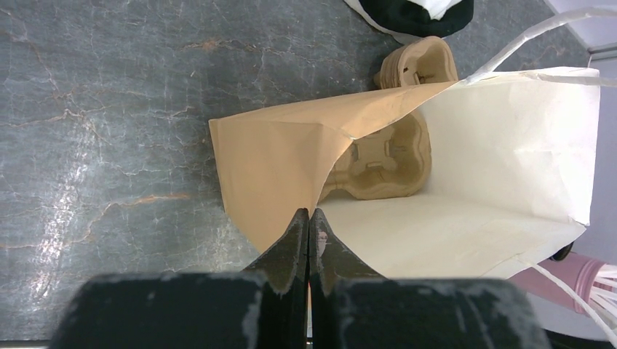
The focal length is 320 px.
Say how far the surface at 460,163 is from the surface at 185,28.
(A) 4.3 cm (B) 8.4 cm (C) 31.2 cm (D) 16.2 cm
(C)
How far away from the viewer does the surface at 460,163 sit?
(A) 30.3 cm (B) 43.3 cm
(A)
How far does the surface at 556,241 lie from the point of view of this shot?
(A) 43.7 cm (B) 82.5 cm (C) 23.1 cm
(C)
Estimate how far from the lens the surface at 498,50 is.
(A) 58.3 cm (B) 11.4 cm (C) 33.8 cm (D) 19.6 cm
(A)
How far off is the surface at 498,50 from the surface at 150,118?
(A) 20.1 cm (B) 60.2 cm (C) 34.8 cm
(B)
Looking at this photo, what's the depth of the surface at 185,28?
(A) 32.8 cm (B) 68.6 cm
(A)
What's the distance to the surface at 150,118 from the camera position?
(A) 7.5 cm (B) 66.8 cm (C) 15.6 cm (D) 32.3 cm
(D)
